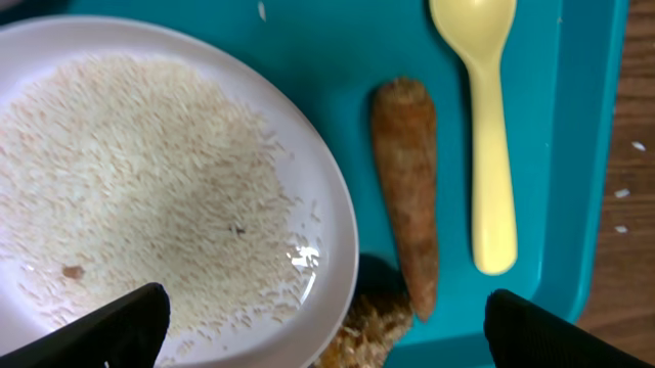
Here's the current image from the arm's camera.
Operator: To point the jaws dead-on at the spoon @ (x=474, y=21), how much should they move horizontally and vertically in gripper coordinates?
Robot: Right by 2.2 in, up by 2.9 in.
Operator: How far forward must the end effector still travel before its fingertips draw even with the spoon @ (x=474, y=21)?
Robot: 2.8 in.
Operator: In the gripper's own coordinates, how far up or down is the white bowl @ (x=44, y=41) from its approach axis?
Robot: Up by 2.6 in.
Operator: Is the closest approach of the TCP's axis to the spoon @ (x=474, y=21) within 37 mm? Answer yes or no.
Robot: No.
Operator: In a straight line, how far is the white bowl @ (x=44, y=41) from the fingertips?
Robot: 5.4 in.
